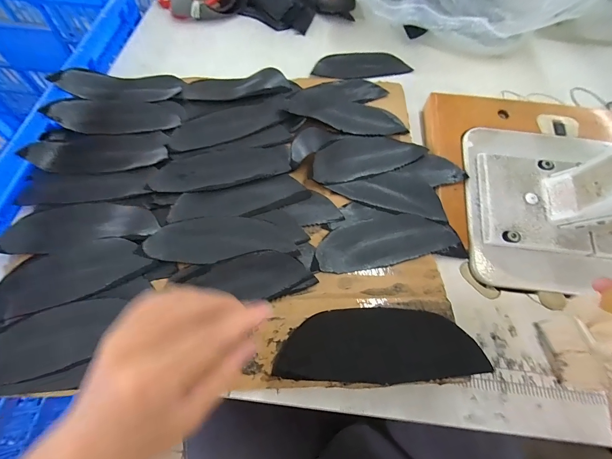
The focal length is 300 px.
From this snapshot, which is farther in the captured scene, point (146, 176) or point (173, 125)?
point (173, 125)

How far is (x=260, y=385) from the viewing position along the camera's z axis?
23.4 cm

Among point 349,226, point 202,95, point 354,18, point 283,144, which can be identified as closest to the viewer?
point 349,226

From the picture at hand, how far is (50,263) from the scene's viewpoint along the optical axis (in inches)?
10.49

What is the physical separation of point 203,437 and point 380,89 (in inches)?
18.93

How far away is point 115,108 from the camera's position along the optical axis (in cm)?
34.5

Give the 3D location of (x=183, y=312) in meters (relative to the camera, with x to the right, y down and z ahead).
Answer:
(-0.072, 0.049, 0.174)

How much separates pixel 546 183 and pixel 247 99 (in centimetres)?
33.7

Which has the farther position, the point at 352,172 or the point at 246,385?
the point at 352,172

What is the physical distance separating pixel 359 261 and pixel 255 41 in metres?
0.357

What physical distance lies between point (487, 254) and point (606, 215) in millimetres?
96

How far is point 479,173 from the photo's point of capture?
0.315 metres

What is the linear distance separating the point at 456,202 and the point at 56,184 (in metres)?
0.406

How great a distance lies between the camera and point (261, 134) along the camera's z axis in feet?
1.106

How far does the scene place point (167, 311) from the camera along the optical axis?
17.5 cm

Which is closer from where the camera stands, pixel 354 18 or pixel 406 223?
pixel 406 223

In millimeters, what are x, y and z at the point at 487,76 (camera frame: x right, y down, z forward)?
(253, -214, 417)

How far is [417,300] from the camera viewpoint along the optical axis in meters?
0.267

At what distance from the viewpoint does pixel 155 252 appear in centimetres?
26.4

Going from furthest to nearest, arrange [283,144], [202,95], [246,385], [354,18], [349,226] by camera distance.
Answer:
1. [354,18]
2. [202,95]
3. [283,144]
4. [349,226]
5. [246,385]

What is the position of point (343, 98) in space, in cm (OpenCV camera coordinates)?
(4.6, -16.1, 36.7)

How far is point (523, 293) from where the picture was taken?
0.280 m

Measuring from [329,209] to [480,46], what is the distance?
1.140ft
